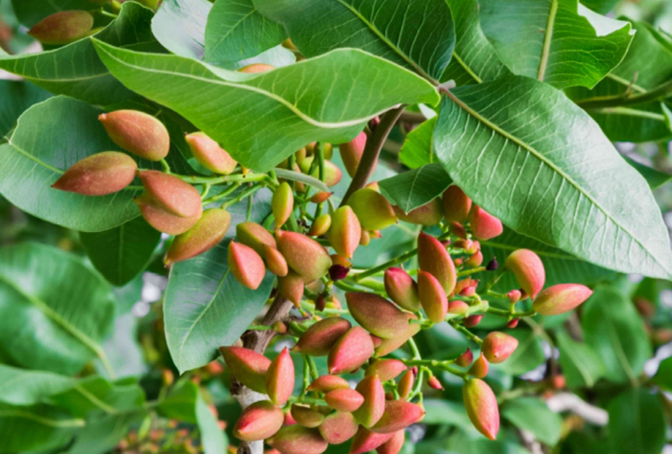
**What's the minimum gripper opening that fits around the red pistachio nut at pixel (x=98, y=174), in cm?**
1.1

**The length of the red pistachio nut at pixel (x=98, y=174) is what, in cm?**
2.3

**Of the two, the branch at pixel (x=373, y=152) and the green leaf at pixel (x=272, y=97), which is closest to the camera?**
green leaf

